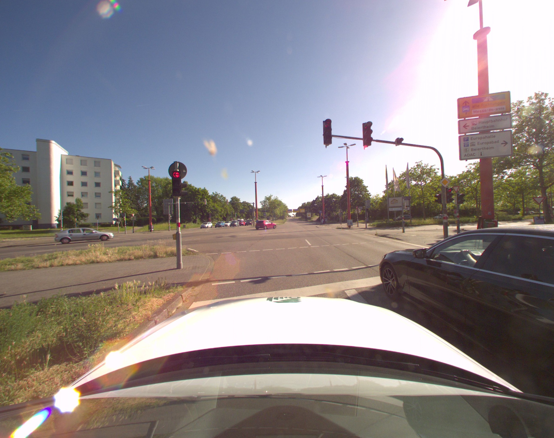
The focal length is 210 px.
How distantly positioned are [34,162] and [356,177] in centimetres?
8494

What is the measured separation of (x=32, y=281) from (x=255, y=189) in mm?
43185

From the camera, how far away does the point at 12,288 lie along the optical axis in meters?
5.28

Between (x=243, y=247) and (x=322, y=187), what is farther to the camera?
(x=322, y=187)

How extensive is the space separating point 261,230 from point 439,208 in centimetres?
6990

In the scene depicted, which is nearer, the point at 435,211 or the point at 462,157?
the point at 462,157

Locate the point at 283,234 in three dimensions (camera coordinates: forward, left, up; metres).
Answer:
(20.75, -0.28, -1.63)

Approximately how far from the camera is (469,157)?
9630mm

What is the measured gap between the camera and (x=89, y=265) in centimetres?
796

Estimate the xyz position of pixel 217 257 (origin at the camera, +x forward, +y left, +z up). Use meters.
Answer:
(8.92, 2.73, -1.69)

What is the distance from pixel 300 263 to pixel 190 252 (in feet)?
18.7

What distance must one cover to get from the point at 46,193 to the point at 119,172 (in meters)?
17.1

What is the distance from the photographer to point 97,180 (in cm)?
5549

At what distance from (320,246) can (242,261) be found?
200 inches

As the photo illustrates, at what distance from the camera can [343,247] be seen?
1108cm

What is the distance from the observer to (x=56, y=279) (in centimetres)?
590

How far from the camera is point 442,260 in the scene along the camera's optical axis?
2778mm

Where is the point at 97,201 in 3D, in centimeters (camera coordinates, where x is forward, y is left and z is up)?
(5539, 4903, 440)

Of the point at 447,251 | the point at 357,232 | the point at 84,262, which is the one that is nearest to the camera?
the point at 447,251

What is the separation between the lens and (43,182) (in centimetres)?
4742

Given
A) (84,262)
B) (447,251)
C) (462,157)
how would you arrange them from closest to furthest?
(447,251), (84,262), (462,157)

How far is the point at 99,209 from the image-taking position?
5563 centimetres

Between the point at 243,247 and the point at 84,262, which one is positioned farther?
the point at 243,247
